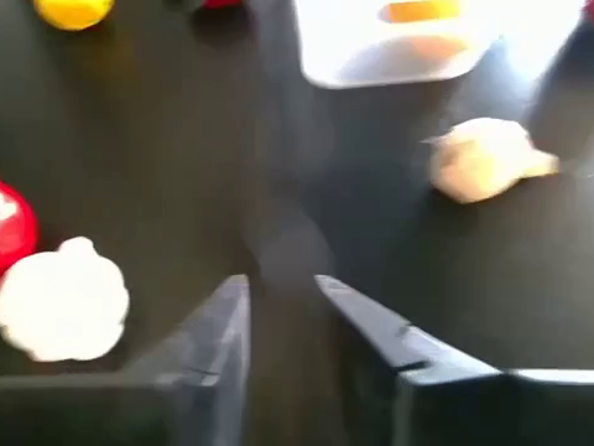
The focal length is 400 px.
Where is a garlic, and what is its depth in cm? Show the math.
Position in the image: (486, 156)
Opposite edges: (475, 119), (502, 191)
Size in the image = sqrt((502 - 475)^2 + (191 - 119)^2) = 77 px
Actual size ≈ 4.2 cm
Depth = focal length * actual size / size in the image = 400 * 4.2 / 77 = 21.8 cm
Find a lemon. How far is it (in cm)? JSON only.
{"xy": [66, 19], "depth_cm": 33.6}
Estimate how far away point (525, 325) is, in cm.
20.1
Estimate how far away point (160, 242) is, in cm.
24.3
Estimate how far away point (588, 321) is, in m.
0.200
